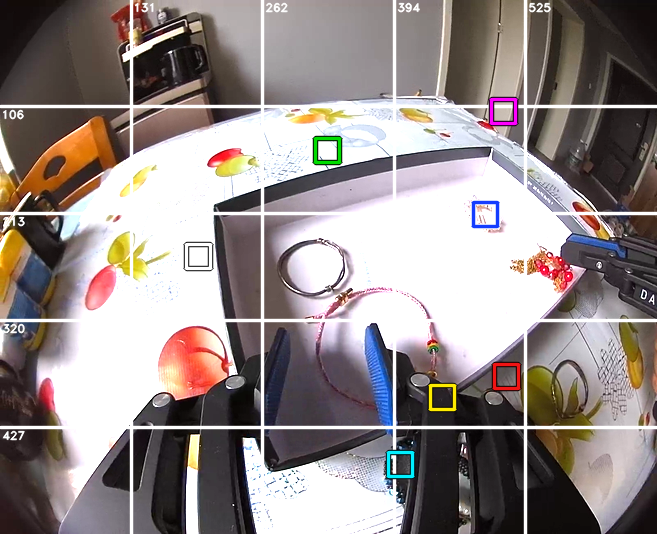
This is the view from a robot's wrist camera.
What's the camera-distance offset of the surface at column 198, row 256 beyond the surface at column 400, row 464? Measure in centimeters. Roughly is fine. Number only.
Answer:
9
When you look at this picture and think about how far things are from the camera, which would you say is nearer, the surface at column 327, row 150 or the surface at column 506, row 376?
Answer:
surface at column 506, row 376
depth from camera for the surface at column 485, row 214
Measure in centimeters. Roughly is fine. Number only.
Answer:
20
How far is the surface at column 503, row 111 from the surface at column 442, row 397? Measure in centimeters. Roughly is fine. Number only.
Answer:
249
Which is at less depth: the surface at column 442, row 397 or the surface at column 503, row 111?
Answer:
surface at column 442, row 397
